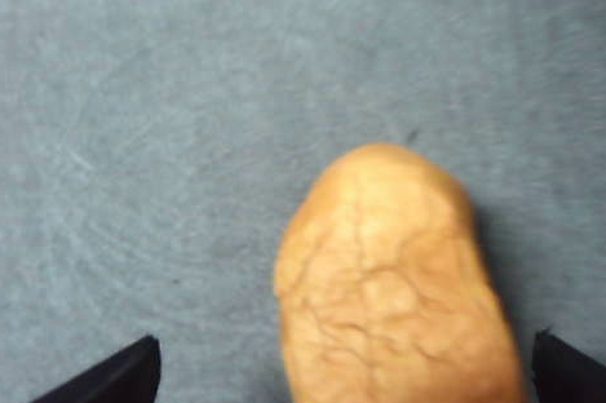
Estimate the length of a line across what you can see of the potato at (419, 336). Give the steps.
Real span: about 4.6 cm
Endpoints: (285, 369), (503, 316)
Apparent span = sqrt((503 - 285)^2 + (369 - 316)^2) = 224 px
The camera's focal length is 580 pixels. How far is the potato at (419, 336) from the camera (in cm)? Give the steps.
Depth = focal length * real span / apparent span = 580 * 4.6 / 224 = 11.9 cm
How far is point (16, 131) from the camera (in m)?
0.180
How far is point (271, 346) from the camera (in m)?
0.163
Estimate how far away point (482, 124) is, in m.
0.175
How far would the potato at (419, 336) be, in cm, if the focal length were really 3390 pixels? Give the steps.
Depth = focal length * real span / apparent span = 3390 * 4.6 / 224 = 69.6 cm
